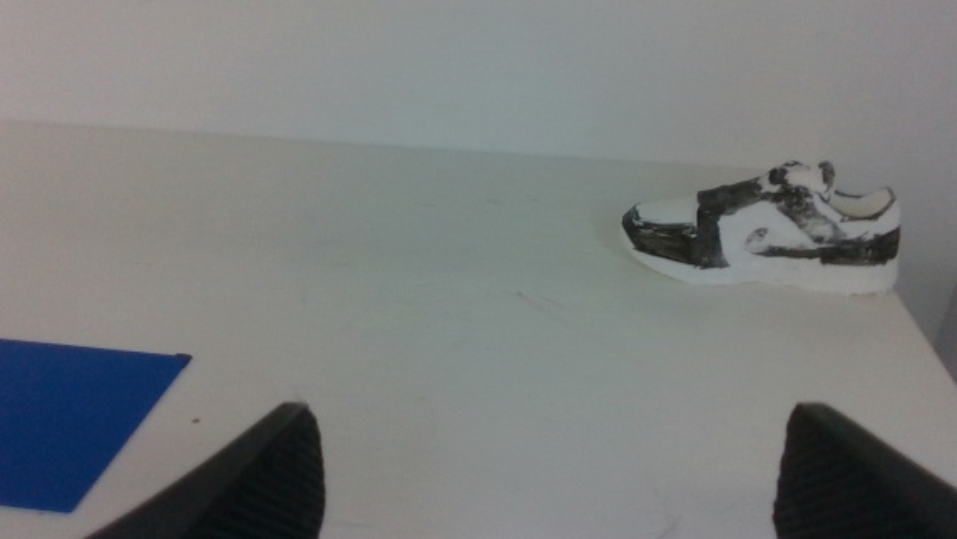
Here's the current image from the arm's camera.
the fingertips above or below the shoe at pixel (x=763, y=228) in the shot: below
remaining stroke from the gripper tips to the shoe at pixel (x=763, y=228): 32.9 cm
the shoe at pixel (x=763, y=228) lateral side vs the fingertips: right
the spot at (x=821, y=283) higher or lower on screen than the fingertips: higher
